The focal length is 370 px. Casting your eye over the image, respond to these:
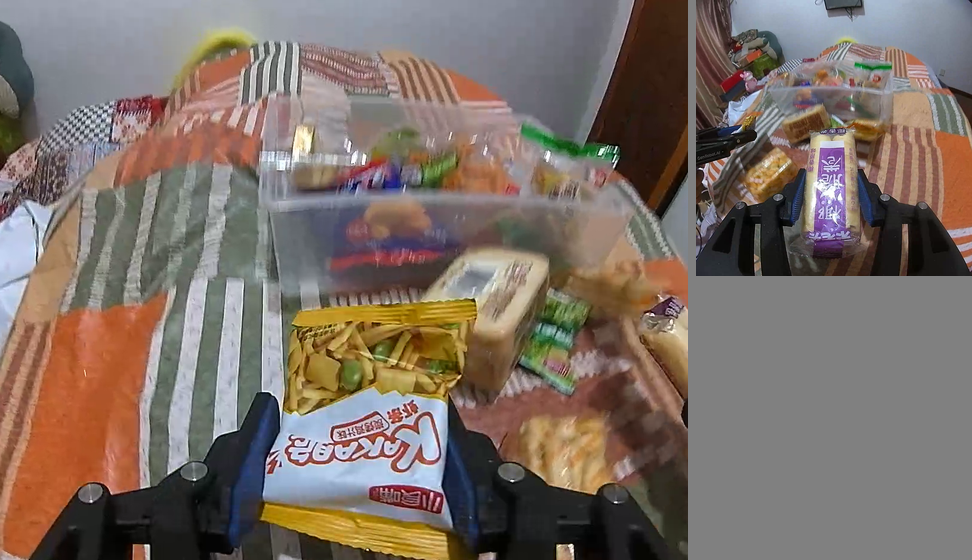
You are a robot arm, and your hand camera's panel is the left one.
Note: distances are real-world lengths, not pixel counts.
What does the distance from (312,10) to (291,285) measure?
148.0 cm

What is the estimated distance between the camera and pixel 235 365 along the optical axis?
185 mm

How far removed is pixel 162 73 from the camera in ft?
3.953

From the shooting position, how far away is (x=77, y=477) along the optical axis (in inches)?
5.54

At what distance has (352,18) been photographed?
4.136 ft

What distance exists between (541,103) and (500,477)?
90.21 inches

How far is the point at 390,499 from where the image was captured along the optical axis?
76mm

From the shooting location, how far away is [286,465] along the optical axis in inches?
3.51

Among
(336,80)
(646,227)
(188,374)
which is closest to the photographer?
(188,374)

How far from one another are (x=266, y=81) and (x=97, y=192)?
1.142ft

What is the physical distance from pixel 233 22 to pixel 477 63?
1.158 metres

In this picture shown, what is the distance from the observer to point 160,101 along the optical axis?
0.786 metres

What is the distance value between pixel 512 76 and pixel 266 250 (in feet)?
6.428

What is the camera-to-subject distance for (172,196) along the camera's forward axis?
0.884 ft

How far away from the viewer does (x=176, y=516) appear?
0.185ft

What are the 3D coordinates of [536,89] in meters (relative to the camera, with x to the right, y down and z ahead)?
(1.070, -1.103, 1.667)

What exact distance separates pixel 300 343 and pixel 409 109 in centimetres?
24.9

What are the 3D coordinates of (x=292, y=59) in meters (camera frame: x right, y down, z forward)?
(-0.095, -0.395, 0.569)

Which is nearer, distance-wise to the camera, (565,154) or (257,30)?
(565,154)

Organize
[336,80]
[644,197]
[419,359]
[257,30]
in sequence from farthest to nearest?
1. [644,197]
2. [257,30]
3. [336,80]
4. [419,359]

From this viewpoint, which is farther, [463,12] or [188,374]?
[463,12]

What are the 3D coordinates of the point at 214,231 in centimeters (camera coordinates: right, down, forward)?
(-9.6, -3.7, 26.1)

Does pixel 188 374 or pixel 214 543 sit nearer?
pixel 214 543
